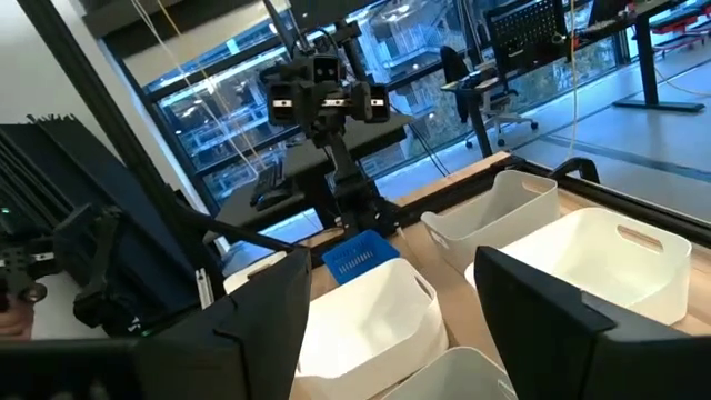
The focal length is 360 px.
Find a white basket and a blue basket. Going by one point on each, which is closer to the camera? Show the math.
White basket: pixel (618, 257), depth ≈ 43.8 cm
Blue basket: pixel (367, 250), depth ≈ 72.3 cm
Compare the depths: 43.8 < 72.3
Closer: white basket
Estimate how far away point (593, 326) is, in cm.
6.1
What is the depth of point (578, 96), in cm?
371.1
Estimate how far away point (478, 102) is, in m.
3.076
